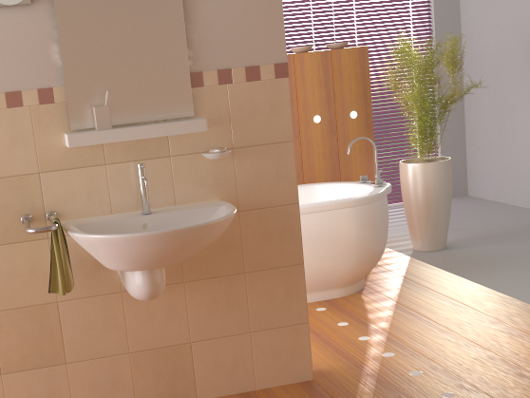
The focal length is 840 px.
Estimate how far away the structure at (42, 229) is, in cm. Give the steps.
Edge pixels: (23, 224), (59, 220)
True size: about 13.7 cm
Apparent size = sqrt((59 - 23)^2 + (224 - 220)^2) = 36 px
Depth = focal length * true size / apparent size = 840 * 13.7 / 36 = 319.7 cm
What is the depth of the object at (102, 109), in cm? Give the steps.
Edge pixels: (106, 91), (110, 129)
True size: about 14.7 cm
Apparent size = sqrt((110 - 106)^2 + (129 - 91)^2) = 38 px
Depth = focal length * true size / apparent size = 840 * 14.7 / 38 = 324.9 cm
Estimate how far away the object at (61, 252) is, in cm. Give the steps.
Edge pixels: (59, 220), (57, 294)
True size: about 28.5 cm
Apparent size = sqrt((59 - 57)^2 + (294 - 220)^2) = 74 px
Depth = focal length * true size / apparent size = 840 * 28.5 / 74 = 323.5 cm
